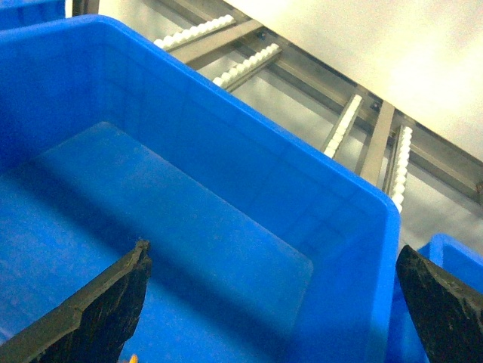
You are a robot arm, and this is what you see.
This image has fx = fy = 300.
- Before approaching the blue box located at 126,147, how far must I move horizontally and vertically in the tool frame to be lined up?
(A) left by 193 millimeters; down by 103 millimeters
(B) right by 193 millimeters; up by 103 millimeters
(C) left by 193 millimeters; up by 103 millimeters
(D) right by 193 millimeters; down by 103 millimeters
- A
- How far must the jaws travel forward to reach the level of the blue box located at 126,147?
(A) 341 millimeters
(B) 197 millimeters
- A
